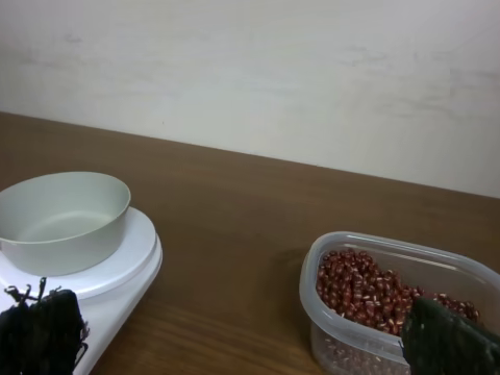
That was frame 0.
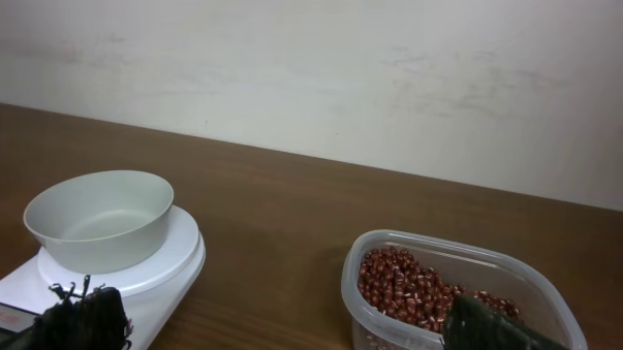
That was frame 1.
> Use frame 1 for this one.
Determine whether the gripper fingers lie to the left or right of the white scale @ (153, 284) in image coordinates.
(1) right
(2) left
1
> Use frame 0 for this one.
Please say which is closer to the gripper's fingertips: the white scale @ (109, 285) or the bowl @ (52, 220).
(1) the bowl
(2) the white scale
2
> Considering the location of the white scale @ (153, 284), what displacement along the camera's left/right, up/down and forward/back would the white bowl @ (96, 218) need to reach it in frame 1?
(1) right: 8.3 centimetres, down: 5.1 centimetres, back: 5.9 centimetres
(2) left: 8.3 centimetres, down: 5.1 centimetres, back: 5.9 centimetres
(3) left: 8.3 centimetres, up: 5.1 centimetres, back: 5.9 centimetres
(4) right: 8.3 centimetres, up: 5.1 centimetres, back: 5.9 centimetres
1
